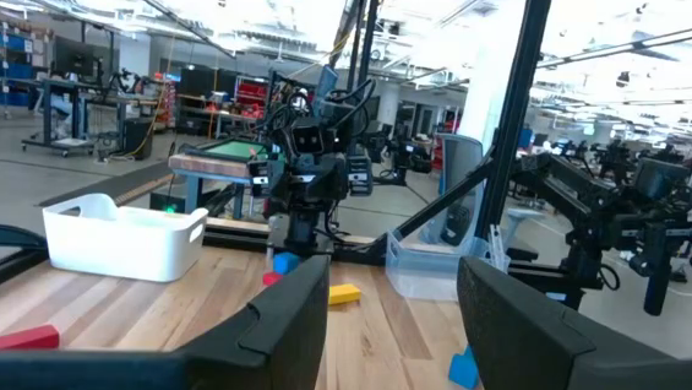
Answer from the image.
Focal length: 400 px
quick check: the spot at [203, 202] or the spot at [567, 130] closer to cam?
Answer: the spot at [203, 202]
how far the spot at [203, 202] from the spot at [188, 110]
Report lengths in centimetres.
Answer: 319 centimetres
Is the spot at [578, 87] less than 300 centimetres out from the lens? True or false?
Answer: false
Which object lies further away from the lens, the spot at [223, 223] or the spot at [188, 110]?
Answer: the spot at [188, 110]
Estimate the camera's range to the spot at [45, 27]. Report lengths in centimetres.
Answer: 471 centimetres
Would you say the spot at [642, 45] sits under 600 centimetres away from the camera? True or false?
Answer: true
